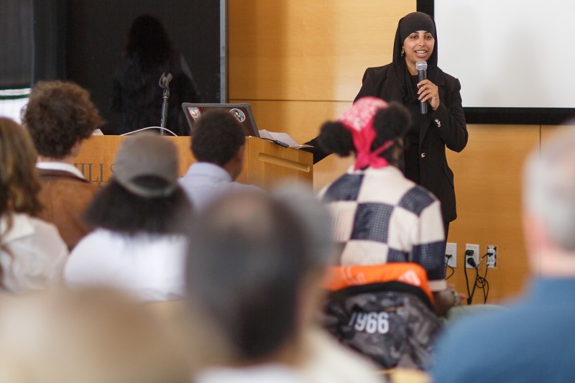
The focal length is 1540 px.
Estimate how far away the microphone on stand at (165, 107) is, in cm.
794.5
